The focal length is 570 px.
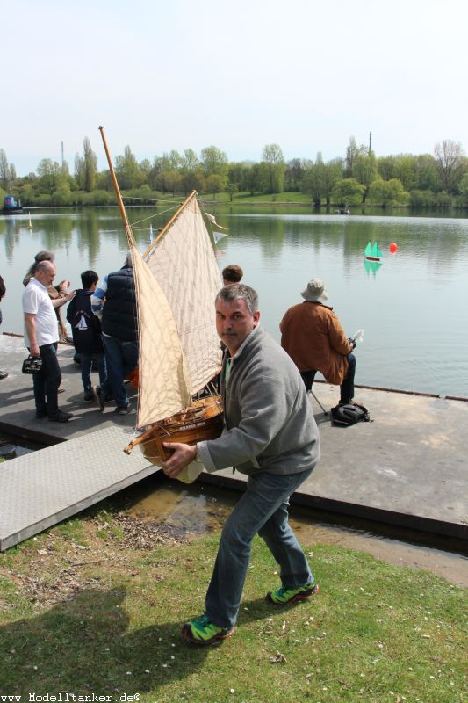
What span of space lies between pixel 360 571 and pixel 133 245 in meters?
3.08

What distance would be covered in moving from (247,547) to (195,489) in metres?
2.85

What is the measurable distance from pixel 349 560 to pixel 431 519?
1011mm

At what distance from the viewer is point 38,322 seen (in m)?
7.34

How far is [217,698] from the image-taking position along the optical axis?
3100 millimetres

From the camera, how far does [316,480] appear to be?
598 cm

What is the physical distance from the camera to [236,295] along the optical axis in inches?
132

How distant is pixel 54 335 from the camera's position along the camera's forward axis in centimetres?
749

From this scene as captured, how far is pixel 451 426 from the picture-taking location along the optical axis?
7320 millimetres

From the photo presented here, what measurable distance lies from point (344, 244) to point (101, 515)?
3817 centimetres

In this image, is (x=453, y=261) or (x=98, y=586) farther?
(x=453, y=261)

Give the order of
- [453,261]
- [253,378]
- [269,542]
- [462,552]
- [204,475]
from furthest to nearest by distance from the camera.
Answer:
[453,261] > [204,475] > [462,552] > [269,542] > [253,378]

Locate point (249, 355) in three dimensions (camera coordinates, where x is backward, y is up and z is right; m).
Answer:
(-3.34, -0.02, 0.09)

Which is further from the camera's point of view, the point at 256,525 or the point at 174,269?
the point at 174,269

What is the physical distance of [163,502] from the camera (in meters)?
5.97

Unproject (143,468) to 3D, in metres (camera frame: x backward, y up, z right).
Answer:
(-5.95, -1.21, -0.94)

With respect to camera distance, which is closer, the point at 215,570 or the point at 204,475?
the point at 215,570

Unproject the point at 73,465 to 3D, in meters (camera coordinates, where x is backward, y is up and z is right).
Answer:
(-6.00, -1.19, -1.68)

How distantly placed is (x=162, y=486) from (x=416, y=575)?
9.52 ft

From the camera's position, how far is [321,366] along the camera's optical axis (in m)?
7.33

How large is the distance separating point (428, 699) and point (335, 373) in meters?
4.60

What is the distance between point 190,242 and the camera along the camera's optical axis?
18.0 ft

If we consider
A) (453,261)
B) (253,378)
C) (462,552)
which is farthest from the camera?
(453,261)
